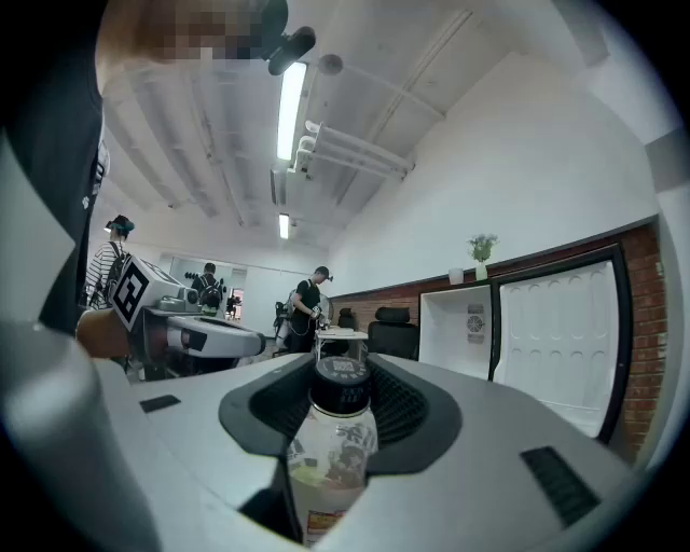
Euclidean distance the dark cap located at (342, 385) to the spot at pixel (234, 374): 0.2 ft
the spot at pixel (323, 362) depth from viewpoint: 0.3 ft
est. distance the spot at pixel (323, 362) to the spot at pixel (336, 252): 15.1 ft
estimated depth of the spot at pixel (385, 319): 5.2 ft
